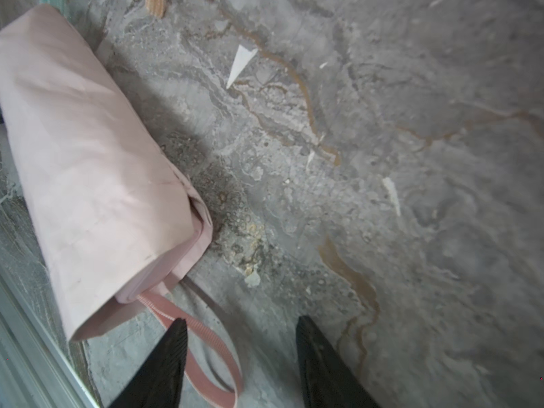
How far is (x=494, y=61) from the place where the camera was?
0.270 ft

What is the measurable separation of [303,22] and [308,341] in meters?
0.118

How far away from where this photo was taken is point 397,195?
0.300 ft

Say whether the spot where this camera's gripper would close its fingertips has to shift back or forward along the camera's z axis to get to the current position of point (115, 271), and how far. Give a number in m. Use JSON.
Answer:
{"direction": "back", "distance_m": 0.017}

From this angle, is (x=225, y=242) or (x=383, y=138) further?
(x=225, y=242)

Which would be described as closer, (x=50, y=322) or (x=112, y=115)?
(x=112, y=115)

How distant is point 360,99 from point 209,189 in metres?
0.076

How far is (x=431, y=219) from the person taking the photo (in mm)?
89

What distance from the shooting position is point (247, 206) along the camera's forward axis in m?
0.109

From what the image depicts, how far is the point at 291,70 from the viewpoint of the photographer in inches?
3.97

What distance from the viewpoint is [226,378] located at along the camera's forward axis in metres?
0.115

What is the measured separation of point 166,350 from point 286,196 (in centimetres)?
7.0

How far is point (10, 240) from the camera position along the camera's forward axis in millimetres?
174

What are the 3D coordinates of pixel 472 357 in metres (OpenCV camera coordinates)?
(0.067, 0.048, 0.087)

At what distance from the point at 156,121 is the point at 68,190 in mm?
57

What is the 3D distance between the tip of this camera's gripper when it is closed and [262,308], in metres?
0.015

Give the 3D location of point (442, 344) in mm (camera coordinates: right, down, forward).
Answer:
(59, 46, 89)

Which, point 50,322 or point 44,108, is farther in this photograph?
point 50,322

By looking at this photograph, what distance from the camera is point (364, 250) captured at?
95 millimetres

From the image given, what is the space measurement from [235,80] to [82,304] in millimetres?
110

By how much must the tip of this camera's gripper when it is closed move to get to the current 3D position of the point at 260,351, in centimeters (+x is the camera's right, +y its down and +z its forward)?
(0.5, 1.6, 1.4)

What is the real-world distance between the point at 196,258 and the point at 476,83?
128 millimetres

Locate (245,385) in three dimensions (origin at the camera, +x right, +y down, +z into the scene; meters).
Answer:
(-0.013, 0.083, 0.112)

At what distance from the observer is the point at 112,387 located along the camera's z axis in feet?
0.460

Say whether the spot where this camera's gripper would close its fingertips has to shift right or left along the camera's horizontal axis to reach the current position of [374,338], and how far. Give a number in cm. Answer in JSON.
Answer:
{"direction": "right", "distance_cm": 5.0}
